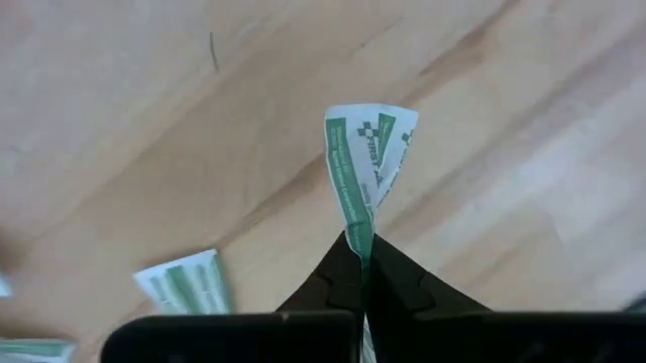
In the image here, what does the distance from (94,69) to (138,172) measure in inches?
1.51

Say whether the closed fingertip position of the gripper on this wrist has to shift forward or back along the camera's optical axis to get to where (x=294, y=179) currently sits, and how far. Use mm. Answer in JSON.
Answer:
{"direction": "forward", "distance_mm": 29}

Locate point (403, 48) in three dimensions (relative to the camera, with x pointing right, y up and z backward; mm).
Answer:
(30, 53, -127)

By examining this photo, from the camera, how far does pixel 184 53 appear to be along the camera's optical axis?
113 millimetres

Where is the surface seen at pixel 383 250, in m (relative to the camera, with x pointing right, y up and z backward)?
(0.015, -0.018, -0.087)

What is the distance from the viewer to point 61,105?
4.38 inches

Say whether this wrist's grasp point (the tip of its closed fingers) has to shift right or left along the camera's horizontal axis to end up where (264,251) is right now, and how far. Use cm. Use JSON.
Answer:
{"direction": "left", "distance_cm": 3.8}

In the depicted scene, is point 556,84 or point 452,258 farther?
point 452,258

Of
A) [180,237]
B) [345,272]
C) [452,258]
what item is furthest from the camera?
[452,258]

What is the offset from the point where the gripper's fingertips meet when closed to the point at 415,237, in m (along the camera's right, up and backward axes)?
(0.035, -0.007, -0.054)

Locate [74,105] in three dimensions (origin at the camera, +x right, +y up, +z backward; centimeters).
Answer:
(-8.7, 2.8, -11.2)

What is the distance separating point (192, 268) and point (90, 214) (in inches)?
1.78

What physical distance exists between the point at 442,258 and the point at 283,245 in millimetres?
85

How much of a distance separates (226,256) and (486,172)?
0.13 m

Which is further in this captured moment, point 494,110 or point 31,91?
point 494,110

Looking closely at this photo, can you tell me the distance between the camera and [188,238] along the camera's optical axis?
0.14 m

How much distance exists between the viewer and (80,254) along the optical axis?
5.21 inches

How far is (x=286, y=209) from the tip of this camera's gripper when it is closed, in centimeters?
4.4

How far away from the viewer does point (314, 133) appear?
13.3 centimetres

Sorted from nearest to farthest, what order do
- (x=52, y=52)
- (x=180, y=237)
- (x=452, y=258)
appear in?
1. (x=52, y=52)
2. (x=180, y=237)
3. (x=452, y=258)

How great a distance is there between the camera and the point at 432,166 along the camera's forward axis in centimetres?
15.0

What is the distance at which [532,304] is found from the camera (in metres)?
0.20

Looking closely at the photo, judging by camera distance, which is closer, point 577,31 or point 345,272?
point 345,272

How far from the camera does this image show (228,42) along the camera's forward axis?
11.4cm

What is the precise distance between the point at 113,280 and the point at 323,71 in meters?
0.12

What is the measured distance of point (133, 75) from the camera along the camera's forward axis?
0.11 metres

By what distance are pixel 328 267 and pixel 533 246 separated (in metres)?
0.16
